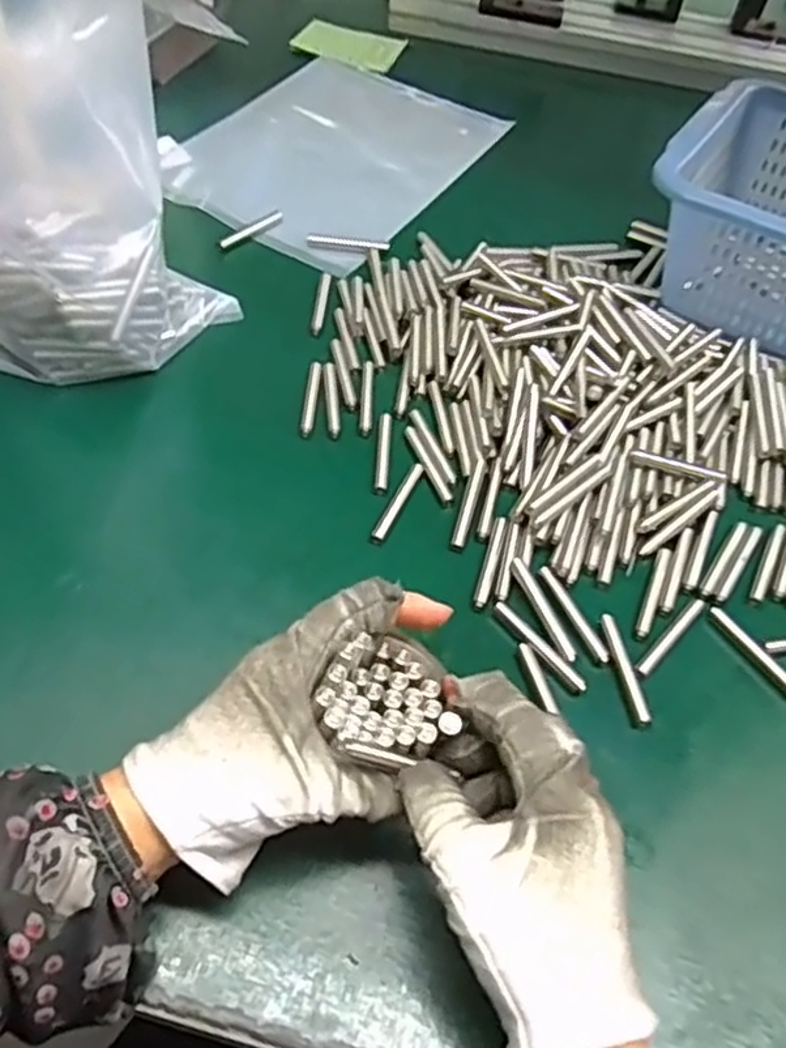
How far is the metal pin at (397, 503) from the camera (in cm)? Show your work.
Edge pixels: (419, 464), (374, 542)
Real size ≈ 4.9 cm
Size in the image = √((419 − 374)² + (542 − 464)²) = 90 px
Focal length ≈ 840 px
Distance = focal length × real size / size in the image = 840 × 4.9 / 90 = 45.7 cm
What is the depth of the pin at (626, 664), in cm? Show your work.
Edge pixels: (605, 614), (644, 727)
Real size ≈ 5.7 cm
Size in the image = √((644 − 605)² + (727 − 614)²) = 120 px
Distance = focal length × real size / size in the image = 840 × 5.7 / 120 = 39.9 cm
